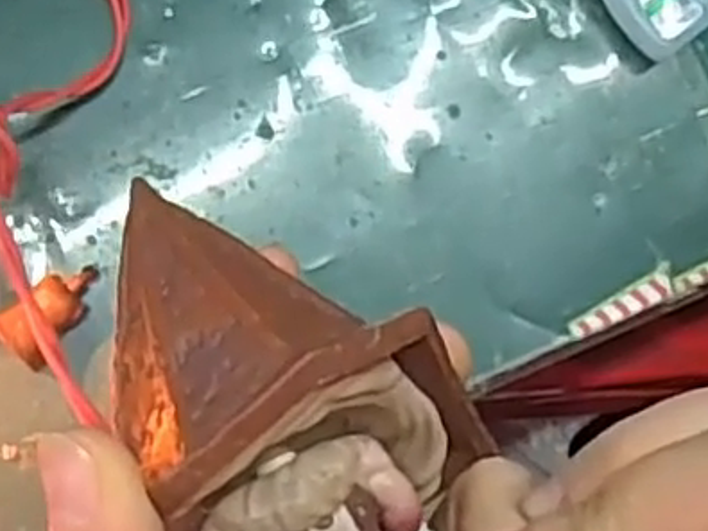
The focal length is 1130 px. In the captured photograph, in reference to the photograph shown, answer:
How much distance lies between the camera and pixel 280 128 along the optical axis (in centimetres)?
49.7

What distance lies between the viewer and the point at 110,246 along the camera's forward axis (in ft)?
1.607

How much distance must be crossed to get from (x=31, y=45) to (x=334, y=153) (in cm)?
14.3

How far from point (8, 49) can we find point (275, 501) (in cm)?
35.8

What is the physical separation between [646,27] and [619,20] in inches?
0.48

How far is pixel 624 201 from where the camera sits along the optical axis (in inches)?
20.27

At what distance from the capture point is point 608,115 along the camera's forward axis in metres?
0.518

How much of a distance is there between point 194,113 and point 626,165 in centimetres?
19.2

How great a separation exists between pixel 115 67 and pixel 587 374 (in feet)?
1.247

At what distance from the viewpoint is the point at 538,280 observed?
511 millimetres

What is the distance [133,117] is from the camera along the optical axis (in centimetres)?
48.7

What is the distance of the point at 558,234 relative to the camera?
0.513m

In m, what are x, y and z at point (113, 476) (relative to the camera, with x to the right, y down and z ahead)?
(-0.035, 0.031, 0.165)

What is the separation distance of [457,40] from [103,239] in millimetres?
182

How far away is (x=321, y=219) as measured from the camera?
49.9cm

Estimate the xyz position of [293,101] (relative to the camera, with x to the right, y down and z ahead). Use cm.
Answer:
(-2.8, -7.3, 49.8)

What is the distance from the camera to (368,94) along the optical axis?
0.505 m

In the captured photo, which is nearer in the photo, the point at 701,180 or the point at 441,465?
the point at 441,465

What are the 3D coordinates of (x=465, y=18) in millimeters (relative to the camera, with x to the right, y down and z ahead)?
(49, -111, 511)
